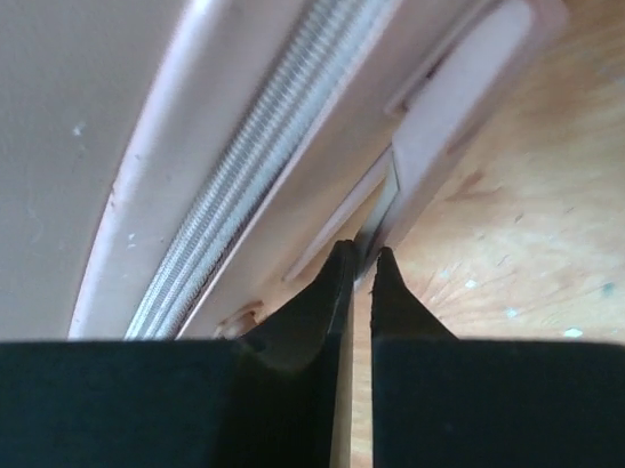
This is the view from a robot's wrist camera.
If a robot asked for the item further left, in the camera's view, chose wrongly, which did it take, the pink handle near (467, 83) or the zipper track near (249, 152)? Answer in JSON.
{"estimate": "the pink handle"}

Which side of centre would the pink handle near (467, 83) appear on in a copy of this photo wrongly mirrored left-to-right once, left or right? Answer in JSON.
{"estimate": "left"}

